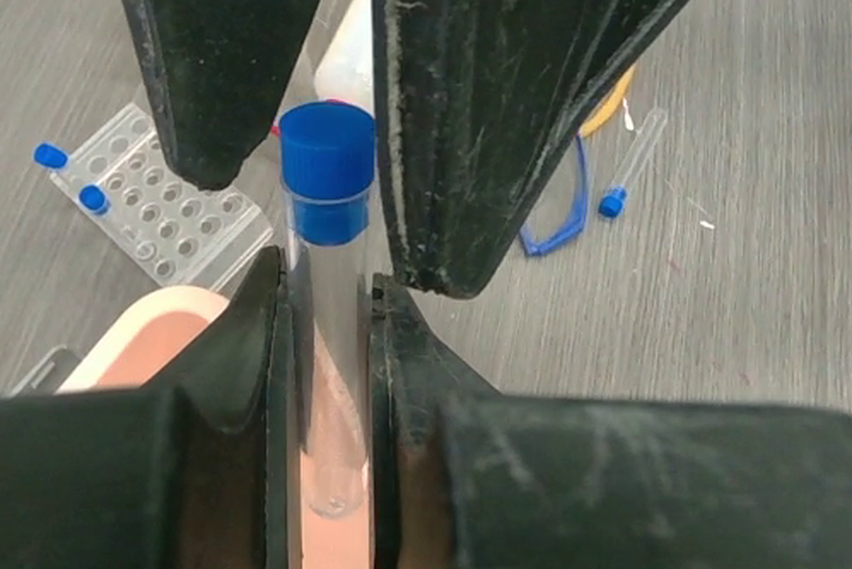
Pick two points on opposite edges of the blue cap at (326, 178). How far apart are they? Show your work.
True size ≈ 1.9 cm
Endpoints: (326, 101), (326, 245)
Apparent size = 245 - 101 = 144 px
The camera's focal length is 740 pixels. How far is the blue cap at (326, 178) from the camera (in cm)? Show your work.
Depth = focal length * true size / apparent size = 740 * 1.9 / 144 = 9.8 cm
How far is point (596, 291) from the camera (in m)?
0.44
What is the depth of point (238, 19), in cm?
11.5
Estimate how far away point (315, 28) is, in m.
0.56
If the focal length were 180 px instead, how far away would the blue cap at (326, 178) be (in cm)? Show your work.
Depth = focal length * true size / apparent size = 180 * 1.9 / 144 = 2.4 cm
